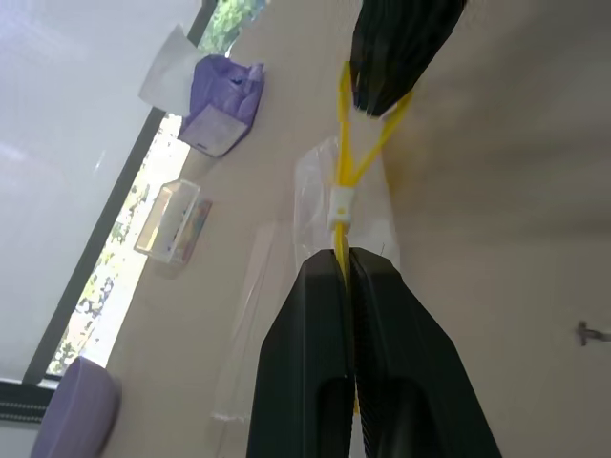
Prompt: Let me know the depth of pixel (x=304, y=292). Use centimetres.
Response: Approx. 7.4 centimetres

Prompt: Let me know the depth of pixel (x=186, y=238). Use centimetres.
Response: Approx. 42.7 centimetres

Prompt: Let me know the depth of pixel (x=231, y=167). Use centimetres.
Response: Approx. 42.4 centimetres

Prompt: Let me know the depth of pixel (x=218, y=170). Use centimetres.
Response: Approx. 45.2 centimetres

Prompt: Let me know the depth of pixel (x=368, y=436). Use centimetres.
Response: Approx. 7.0 centimetres

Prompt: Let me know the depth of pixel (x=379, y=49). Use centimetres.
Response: Approx. 13.1 centimetres

